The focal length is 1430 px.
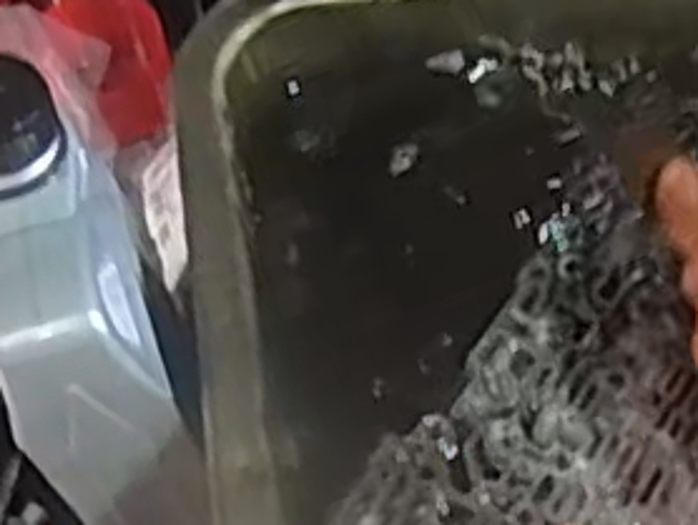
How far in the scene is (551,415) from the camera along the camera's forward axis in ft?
1.878

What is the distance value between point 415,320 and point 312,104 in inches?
4.35

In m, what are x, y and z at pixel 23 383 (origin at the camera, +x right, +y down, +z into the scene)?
(-0.107, 0.040, 0.479)

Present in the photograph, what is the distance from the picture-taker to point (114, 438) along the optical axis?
0.519 meters

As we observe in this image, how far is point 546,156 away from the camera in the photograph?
63.6 centimetres

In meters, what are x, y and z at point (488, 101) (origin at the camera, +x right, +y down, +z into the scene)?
(0.064, -0.073, 0.660)

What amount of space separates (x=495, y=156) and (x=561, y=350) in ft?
0.324

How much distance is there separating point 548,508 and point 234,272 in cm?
15.1

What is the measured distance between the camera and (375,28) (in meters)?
0.663

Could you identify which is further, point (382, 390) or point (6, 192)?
point (382, 390)

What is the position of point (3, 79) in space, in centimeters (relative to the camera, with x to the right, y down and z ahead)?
(-11.5, -6.0, 49.5)

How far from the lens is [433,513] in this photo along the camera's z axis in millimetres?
544

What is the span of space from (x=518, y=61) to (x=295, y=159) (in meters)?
0.123

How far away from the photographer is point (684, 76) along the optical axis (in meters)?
0.686

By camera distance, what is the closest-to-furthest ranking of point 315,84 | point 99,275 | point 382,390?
point 99,275, point 382,390, point 315,84

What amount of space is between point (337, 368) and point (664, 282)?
0.145 metres

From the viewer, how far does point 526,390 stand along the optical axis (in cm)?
57.9

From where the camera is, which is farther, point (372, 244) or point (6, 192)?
point (372, 244)

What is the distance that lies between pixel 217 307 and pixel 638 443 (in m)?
0.176

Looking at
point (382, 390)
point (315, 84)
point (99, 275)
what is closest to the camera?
point (99, 275)

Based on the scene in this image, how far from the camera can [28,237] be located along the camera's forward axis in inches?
19.52

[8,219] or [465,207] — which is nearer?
[8,219]

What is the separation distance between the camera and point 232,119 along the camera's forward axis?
24.30 inches
